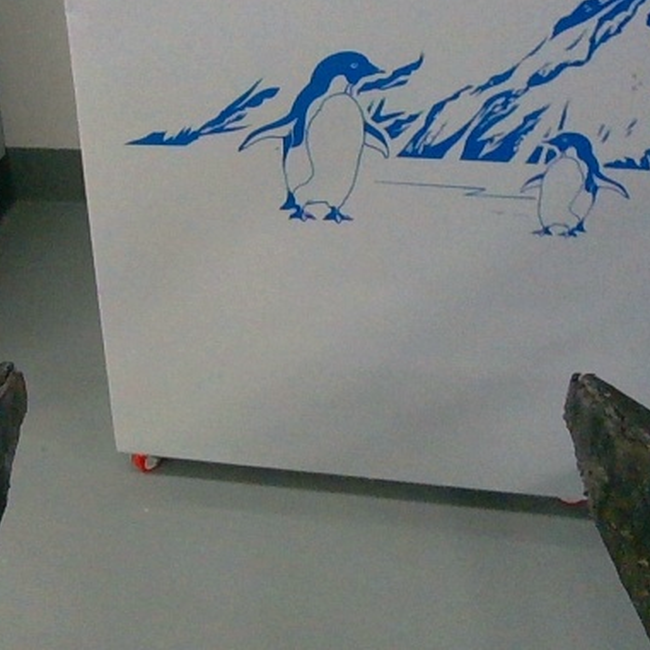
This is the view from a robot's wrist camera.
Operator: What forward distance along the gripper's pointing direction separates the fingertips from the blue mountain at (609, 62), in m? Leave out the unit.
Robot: 0.329
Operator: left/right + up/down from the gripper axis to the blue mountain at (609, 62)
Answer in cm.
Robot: right 21.7; down 3.5
